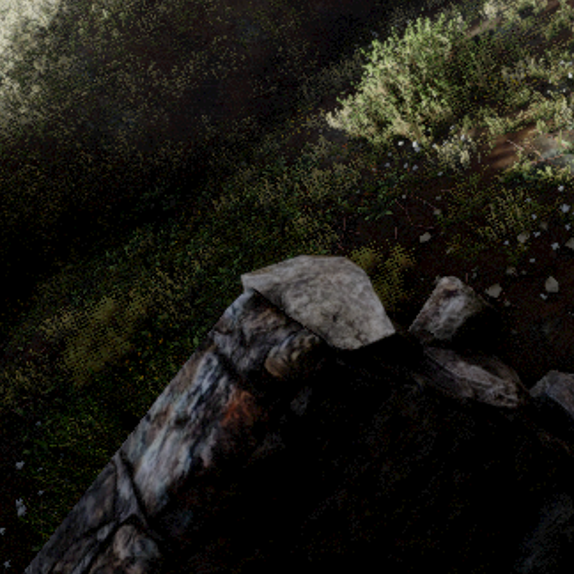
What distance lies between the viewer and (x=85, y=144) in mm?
7132

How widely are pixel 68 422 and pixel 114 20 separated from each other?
16.3 ft

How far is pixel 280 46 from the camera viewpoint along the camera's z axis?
706cm

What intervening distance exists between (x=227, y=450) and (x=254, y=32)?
678 cm

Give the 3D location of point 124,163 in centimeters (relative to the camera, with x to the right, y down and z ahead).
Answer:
(-203, -159, 718)

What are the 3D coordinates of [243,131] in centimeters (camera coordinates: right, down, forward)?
(-56, -202, 715)

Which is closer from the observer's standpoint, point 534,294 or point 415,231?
point 534,294

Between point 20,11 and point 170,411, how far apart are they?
25.5 feet

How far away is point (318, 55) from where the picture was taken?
739cm

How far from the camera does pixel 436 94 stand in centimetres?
516

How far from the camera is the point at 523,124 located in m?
4.94

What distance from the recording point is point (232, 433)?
1.53m

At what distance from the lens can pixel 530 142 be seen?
4754mm

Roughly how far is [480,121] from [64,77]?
5.11 m

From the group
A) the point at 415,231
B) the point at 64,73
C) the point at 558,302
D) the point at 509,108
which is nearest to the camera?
the point at 558,302

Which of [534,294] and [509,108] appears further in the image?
[509,108]

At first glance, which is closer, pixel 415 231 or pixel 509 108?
pixel 415 231

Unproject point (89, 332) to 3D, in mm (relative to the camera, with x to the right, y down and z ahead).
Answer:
(-1864, 371, 5763)

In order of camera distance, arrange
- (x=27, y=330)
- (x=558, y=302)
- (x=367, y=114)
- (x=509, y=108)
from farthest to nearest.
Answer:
(x=27, y=330), (x=367, y=114), (x=509, y=108), (x=558, y=302)

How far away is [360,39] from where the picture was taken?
750cm

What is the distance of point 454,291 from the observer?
2296mm

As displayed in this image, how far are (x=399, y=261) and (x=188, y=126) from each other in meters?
3.92

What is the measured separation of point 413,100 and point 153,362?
3.57 meters
